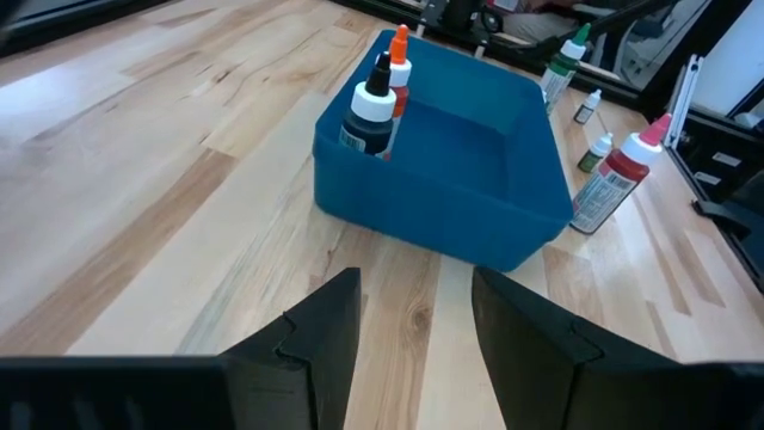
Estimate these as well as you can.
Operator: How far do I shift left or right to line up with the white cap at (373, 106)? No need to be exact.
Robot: Approximately 2 centimetres left.
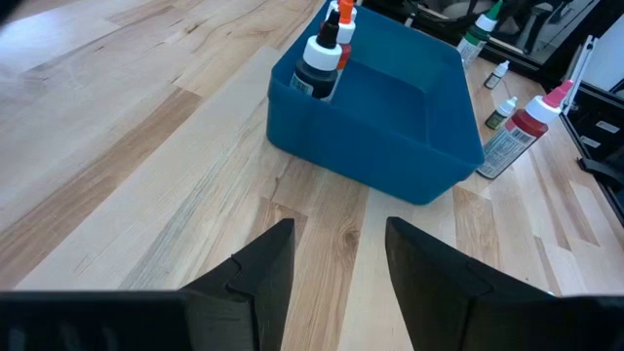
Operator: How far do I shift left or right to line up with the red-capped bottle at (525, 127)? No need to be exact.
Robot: Approximately 20 centimetres right.
